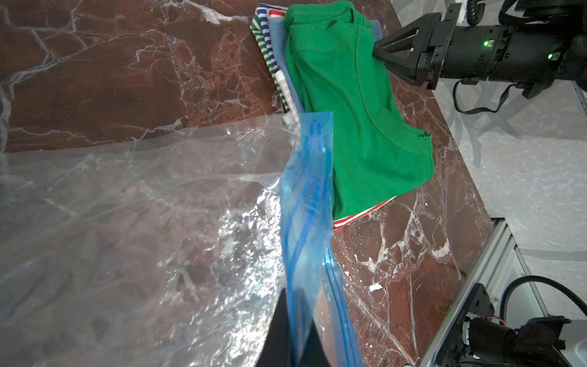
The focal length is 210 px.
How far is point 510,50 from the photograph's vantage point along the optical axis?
0.763 ft

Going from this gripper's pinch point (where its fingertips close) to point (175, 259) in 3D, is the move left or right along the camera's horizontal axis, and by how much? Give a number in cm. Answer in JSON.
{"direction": "left", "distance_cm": 12.7}

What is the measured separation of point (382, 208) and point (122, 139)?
1.255 feet

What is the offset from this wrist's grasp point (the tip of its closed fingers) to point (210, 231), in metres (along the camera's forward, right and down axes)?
(0.147, -0.096, 0.004)

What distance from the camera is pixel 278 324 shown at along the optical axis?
0.072 m

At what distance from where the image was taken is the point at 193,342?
0.218 m

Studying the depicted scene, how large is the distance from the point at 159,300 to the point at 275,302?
129 millimetres

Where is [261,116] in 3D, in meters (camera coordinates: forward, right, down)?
(0.295, -0.044, -0.088)

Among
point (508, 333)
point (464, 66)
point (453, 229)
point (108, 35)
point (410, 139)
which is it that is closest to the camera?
point (108, 35)

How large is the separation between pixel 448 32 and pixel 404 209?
0.857 ft

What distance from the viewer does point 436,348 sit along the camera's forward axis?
1.186ft

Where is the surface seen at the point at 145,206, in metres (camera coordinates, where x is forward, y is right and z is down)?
(0.219, -0.156, 0.024)

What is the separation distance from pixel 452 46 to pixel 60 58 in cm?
43.9

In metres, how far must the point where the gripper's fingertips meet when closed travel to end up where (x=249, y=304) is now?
0.183

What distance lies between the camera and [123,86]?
22.8 cm

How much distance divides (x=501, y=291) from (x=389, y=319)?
0.375 m

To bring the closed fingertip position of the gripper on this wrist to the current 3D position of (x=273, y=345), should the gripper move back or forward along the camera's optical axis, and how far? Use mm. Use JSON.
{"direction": "back", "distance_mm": 31}

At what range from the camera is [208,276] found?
23.4 centimetres

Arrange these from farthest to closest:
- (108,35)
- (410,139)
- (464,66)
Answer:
(410,139)
(464,66)
(108,35)

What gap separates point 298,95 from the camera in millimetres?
287

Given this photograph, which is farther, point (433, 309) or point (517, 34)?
point (433, 309)

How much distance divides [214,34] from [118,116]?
0.160 metres

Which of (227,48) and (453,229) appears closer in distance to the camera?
(227,48)

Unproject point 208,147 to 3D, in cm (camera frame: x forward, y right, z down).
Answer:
(25.6, -10.5, -4.1)

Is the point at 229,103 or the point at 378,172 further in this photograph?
the point at 378,172

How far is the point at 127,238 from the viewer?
20.9 centimetres

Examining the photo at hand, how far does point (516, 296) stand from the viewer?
508 millimetres
